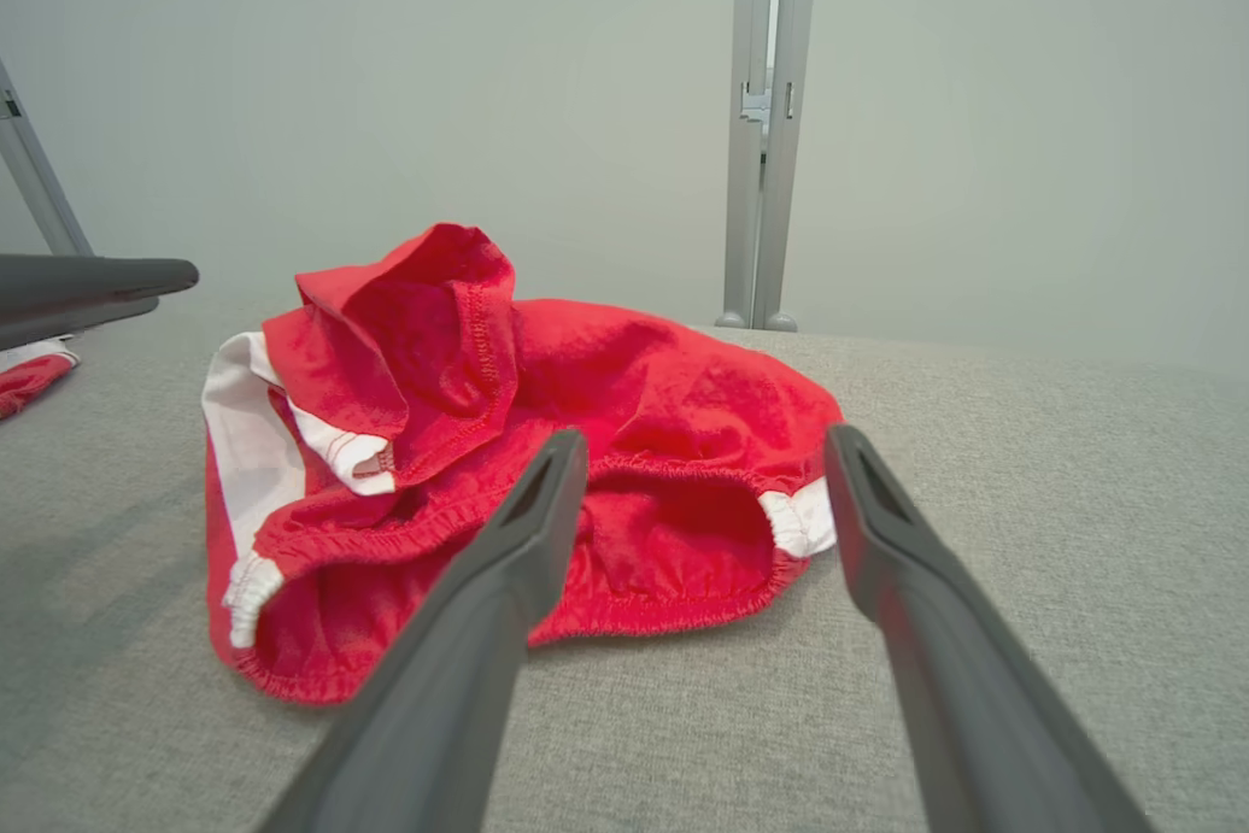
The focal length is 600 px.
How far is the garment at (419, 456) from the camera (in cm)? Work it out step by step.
True size ≈ 25.9 cm
Edges: (207, 500), (805, 378)
Size in the image = √((805 - 207)² + (500 - 378)²) = 610 px
Depth = focal length × true size / size in the image = 600 × 25.9 / 610 = 25.5 cm
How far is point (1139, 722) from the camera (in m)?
0.186
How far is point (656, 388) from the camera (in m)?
0.248
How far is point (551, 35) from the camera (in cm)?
62.6
